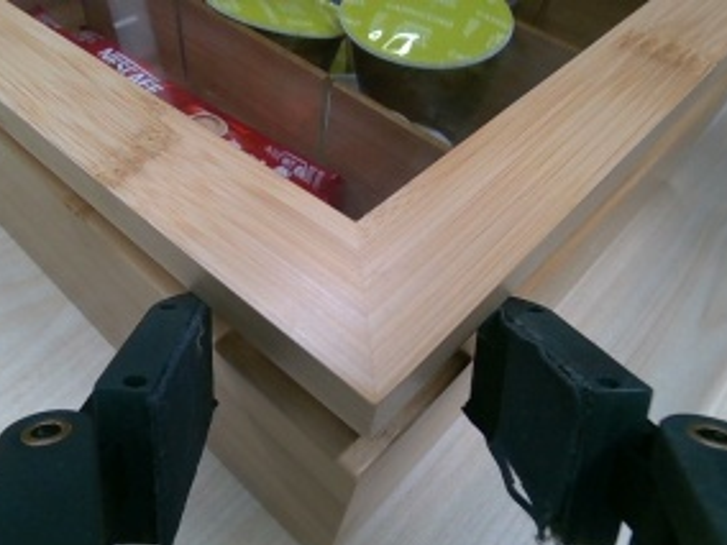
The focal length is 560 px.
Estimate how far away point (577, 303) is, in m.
0.207
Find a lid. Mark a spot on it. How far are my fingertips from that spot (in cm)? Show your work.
Where the fingertips would meet: pixel (346, 343), depth ≈ 11.4 cm
Lid: pixel (421, 31), depth ≈ 16.5 cm
Ahead = object depth - fingertip depth = 16.5 - 11.4 = 5.1 cm
Right of the fingertips ≈ 2.7 cm
Down from the fingertips ≈ -8.9 cm
Straight-line distance = sqrt(ahead^2 + right^2 + down^2) = sqrt(5.1^2 + 2.7^2 + (-8.9)^2) = 10.6 cm
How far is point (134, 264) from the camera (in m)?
0.104
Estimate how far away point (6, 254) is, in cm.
21.2
